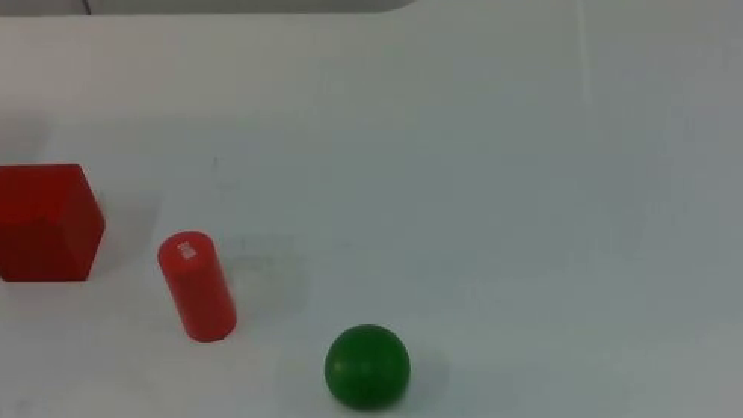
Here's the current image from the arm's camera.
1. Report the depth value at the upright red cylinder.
47.6 cm
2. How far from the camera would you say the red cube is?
50.7 cm
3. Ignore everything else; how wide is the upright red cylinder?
2.8 cm
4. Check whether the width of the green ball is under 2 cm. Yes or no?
no
